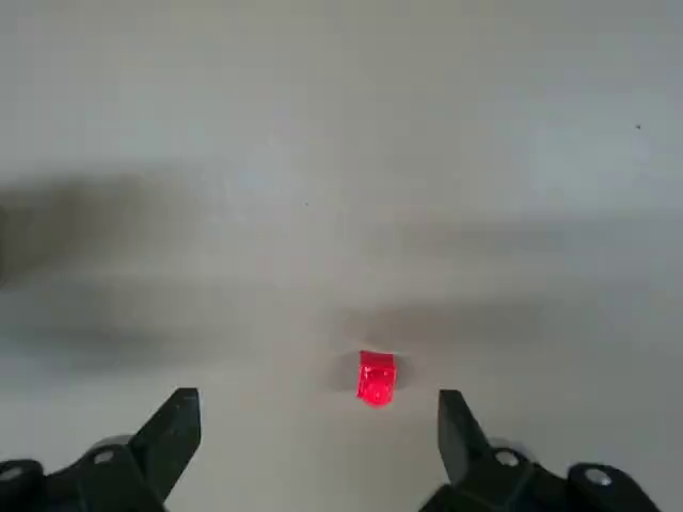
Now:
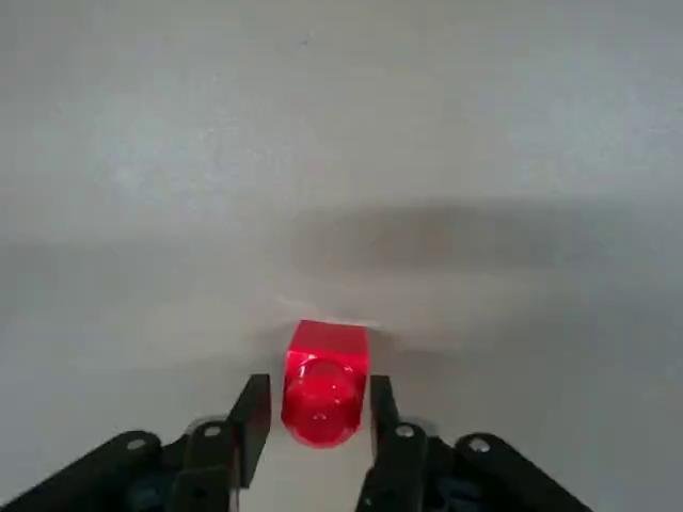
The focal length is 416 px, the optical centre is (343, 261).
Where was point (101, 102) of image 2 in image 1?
[274, 254]
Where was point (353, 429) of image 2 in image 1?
[389, 401]
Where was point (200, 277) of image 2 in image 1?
[315, 333]
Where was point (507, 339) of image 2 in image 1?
[460, 364]
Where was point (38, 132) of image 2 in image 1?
[244, 267]
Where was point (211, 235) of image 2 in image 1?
[321, 314]
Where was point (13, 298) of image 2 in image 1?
[225, 341]
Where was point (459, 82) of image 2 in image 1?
[436, 248]
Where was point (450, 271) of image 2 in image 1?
[432, 332]
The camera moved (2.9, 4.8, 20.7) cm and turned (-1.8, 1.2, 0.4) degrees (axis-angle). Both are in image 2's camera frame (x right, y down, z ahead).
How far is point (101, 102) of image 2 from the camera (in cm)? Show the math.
Same point in image 1: (274, 254)
Lens distortion: small
Without the rotation = (274, 254) rotated by (1.8, -1.2, -0.4) degrees = (265, 241)
Shift in x = 265 - 101 = 164 px
Pixels from centre = 265 - 343 = -78 px
Depth = (focal length × move right - pixels from centre × move ahead) / shift = (416 × 2.9 - (-78) × 20.7) / 164 = (1206.4 - (-1614.6)) / 164 = 2821 / 164 = 17.2 cm
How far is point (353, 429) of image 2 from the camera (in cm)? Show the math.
Same point in image 1: (389, 401)
Lens distortion: small
Without the rotation = (389, 401) rotated by (1.8, -1.2, -0.4) degrees = (381, 386)
Shift in y = 386 - 429 = -43 px
Pixels from centre = 386 - 261 = 125 px
Depth = (focal length × move down - pixels from centre × move ahead) / shift = (416 × 4.8 - 125 × 20.7) / (-43) = (1996.8 - 2587.5) / (-43) = -590.7 / (-43) = 13.7 cm
